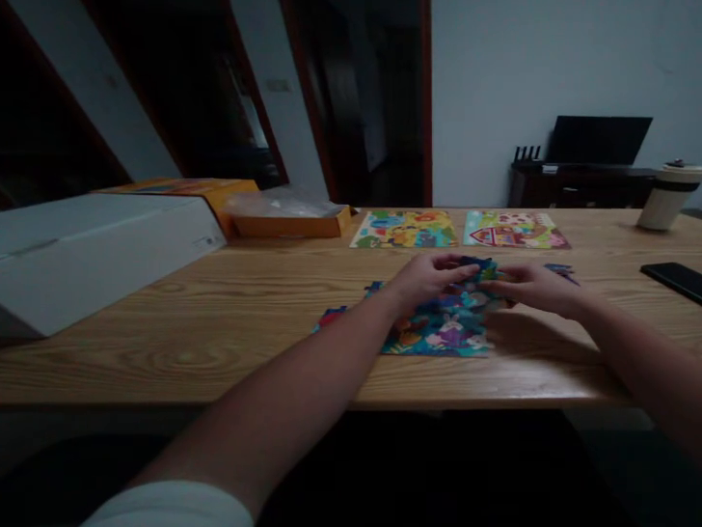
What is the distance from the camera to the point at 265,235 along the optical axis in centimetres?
79.7

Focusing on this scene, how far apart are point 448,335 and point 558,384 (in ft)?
0.469

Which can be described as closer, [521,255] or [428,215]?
[521,255]

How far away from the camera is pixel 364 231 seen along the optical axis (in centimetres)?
75.9

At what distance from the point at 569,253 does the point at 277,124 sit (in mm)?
2664

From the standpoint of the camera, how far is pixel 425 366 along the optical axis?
0.322 metres

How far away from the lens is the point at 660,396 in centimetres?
20.2

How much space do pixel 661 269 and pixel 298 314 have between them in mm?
626

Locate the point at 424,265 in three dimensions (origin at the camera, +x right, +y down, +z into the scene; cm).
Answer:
(8.9, 0.3, 36.2)

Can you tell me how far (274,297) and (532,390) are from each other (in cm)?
39.8

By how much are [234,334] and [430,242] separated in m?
0.422

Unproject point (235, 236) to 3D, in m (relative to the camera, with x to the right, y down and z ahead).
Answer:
(-0.240, -0.076, 0.794)

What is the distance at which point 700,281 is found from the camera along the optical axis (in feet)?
1.210

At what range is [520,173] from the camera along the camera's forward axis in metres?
2.341

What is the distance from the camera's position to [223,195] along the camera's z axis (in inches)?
30.79

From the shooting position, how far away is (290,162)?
2.717 m

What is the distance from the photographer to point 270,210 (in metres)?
0.687

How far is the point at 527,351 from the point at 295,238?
0.589 metres

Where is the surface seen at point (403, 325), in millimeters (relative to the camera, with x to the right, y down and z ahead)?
(69, 108, 398)
